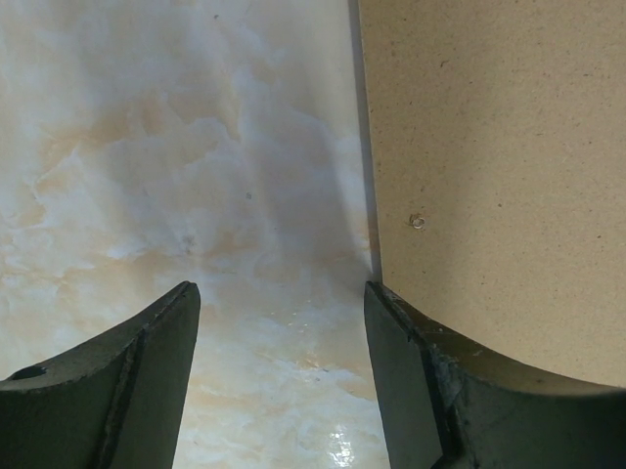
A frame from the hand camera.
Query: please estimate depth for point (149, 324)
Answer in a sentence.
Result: Seen from the camera, point (149, 324) lies at a depth of 9.7 centimeters.
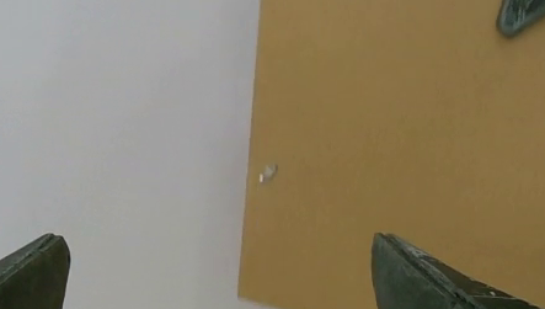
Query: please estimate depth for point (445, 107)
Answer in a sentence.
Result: Seen from the camera, point (445, 107) lies at a depth of 37.7 centimeters.
